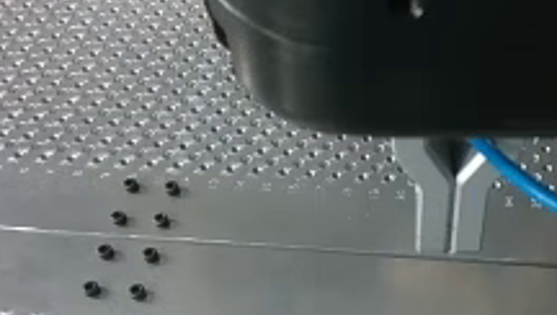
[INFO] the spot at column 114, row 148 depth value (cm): 63
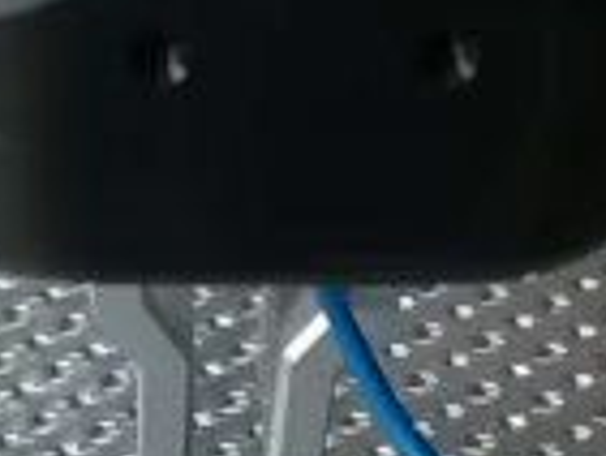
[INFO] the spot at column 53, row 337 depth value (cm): 44
